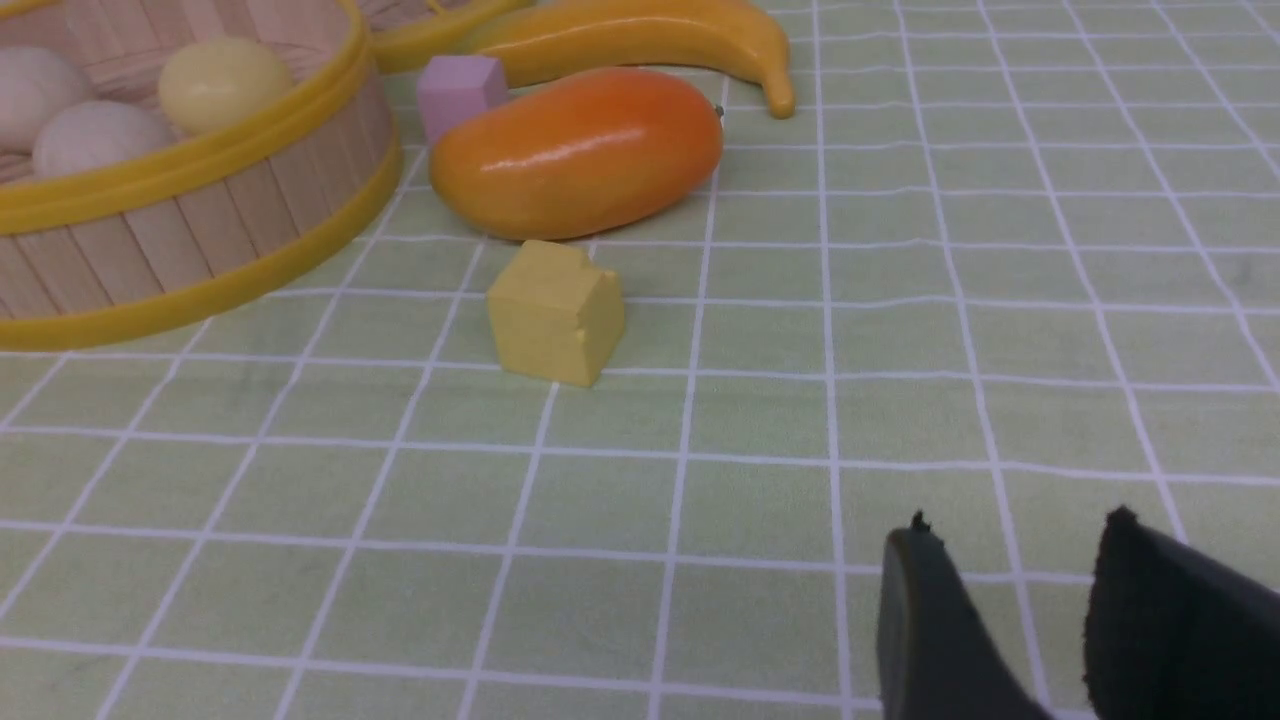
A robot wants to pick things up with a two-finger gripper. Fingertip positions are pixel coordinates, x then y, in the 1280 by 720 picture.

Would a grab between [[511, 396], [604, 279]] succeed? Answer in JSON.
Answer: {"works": true}

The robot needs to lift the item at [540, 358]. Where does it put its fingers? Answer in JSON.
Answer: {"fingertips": [[491, 388], [660, 306]]}

